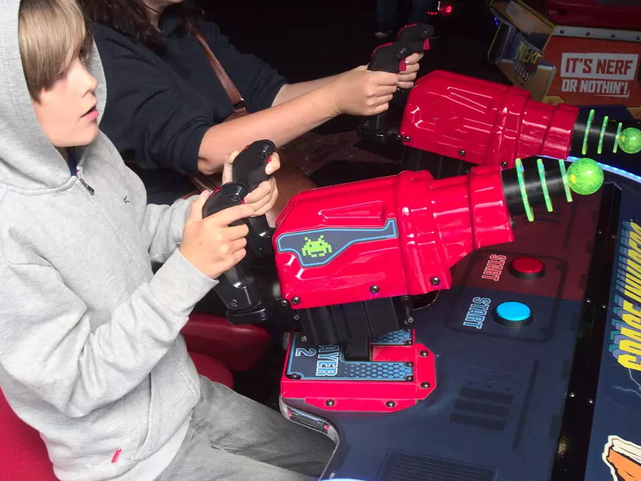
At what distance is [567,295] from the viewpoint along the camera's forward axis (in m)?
1.35

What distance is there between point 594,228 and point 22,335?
1.02m

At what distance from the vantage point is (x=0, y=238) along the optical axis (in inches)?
40.7

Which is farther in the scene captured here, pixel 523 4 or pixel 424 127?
pixel 523 4

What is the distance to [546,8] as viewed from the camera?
3.92 meters

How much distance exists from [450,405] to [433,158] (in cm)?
61

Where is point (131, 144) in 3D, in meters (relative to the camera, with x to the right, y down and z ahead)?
(-0.36, -0.18, 1.62)

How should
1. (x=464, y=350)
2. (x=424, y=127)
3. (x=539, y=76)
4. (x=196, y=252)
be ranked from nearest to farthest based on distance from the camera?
(x=196, y=252)
(x=464, y=350)
(x=424, y=127)
(x=539, y=76)

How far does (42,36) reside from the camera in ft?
3.33

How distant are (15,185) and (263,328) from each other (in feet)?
2.65

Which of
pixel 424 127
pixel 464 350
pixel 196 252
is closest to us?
pixel 196 252

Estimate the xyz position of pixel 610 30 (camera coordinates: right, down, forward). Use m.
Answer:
(1.30, -0.94, 3.79)

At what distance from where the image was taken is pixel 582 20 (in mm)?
3775

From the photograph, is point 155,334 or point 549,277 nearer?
point 155,334

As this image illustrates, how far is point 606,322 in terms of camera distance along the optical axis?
4.23ft

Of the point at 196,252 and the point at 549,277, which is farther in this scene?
the point at 549,277

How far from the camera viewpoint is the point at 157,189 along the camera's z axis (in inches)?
69.9

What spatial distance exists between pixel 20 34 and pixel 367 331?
58cm

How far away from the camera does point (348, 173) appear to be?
134 inches

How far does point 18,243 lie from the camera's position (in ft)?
3.44

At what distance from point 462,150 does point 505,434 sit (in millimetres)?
599

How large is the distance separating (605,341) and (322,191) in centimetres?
47

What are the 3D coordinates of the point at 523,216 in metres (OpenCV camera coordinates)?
(0.36, -0.04, 1.53)
